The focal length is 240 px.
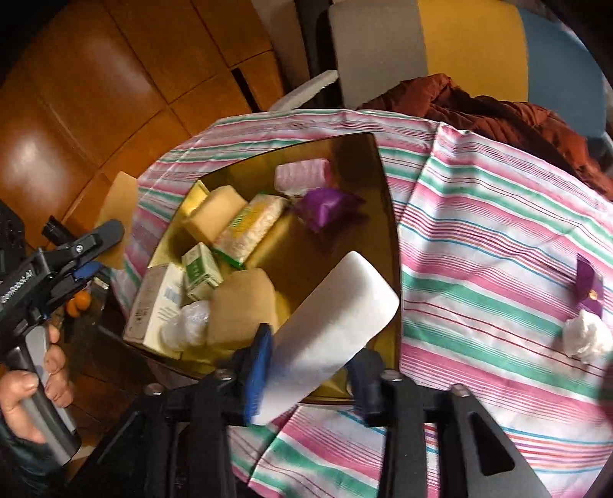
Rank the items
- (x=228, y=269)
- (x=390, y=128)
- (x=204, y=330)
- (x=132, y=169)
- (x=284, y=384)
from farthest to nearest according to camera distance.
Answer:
(x=132, y=169), (x=390, y=128), (x=228, y=269), (x=204, y=330), (x=284, y=384)

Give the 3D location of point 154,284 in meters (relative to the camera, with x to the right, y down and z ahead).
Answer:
(-0.164, 0.018, 0.220)

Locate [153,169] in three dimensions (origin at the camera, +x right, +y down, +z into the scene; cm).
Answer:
(-54.7, -35.5, 66.7)

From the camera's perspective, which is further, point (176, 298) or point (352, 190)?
point (352, 190)

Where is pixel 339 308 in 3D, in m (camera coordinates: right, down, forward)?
(0.012, 0.015, 0.085)

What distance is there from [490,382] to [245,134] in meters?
0.637

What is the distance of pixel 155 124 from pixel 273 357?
1025 mm

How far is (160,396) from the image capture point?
0.200 feet

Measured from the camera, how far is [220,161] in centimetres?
46.0

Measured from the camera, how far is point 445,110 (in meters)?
0.349

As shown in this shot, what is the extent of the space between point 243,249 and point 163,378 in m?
0.186

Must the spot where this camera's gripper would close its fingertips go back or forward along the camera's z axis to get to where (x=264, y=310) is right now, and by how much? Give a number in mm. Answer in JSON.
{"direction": "forward", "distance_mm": 47}

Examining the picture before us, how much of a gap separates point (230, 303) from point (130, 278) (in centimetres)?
31.3

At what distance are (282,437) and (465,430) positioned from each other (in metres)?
0.154

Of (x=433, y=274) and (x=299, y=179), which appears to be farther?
(x=299, y=179)

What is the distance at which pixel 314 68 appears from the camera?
0.798 meters

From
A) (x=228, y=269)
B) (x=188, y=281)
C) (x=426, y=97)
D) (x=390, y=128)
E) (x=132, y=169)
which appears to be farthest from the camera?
(x=132, y=169)

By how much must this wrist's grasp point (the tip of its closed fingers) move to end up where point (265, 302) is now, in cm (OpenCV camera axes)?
(-3.2, -1.0, 5.2)

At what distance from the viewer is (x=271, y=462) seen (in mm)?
142

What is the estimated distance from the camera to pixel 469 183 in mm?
225

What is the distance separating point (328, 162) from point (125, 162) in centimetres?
84.4

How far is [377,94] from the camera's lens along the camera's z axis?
719 millimetres

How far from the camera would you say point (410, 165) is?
0.870ft

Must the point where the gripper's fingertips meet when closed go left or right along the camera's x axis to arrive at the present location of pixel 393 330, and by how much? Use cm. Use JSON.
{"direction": "right", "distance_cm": 5.0}

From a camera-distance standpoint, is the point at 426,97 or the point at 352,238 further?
the point at 426,97

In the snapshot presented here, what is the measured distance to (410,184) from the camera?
0.249 m

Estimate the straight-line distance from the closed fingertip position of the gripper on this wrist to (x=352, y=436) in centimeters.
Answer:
9.6
